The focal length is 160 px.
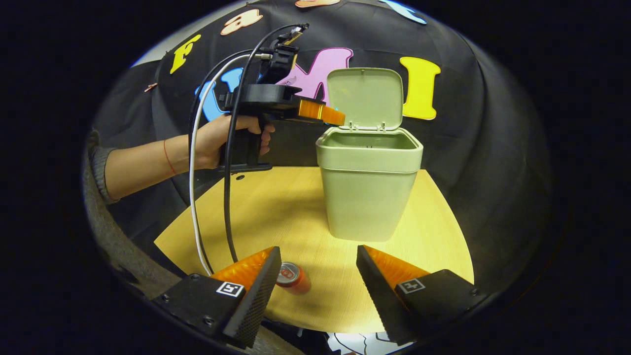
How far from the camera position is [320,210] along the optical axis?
521 millimetres

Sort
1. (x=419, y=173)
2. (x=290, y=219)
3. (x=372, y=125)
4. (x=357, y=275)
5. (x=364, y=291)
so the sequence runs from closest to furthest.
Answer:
(x=364, y=291)
(x=357, y=275)
(x=372, y=125)
(x=290, y=219)
(x=419, y=173)

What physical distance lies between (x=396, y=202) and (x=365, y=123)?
255 mm

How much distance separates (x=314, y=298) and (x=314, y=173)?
61.8 cm

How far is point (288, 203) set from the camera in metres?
0.580

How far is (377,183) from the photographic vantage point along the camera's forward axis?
272mm

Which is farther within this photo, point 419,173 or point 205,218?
point 419,173

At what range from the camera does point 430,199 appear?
491mm

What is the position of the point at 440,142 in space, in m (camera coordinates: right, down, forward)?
(0.546, -0.210, 0.517)

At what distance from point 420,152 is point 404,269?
0.711ft

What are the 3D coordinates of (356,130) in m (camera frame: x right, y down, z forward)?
(0.109, -0.166, 0.407)

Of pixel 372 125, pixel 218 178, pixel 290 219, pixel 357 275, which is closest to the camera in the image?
pixel 357 275

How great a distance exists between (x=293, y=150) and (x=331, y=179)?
50.8 centimetres

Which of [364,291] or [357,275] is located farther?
[357,275]

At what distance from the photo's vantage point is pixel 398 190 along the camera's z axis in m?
0.267

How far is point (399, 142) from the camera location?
0.375 metres

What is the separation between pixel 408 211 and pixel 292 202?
0.412 metres

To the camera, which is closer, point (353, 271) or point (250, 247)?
point (353, 271)

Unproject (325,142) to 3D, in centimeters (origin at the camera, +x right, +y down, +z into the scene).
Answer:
(2.0, -10.4, 34.1)

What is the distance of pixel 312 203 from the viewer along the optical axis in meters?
0.563

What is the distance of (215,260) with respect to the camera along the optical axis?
351 mm

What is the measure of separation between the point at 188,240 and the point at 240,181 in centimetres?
46.7

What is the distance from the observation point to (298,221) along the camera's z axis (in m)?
0.487
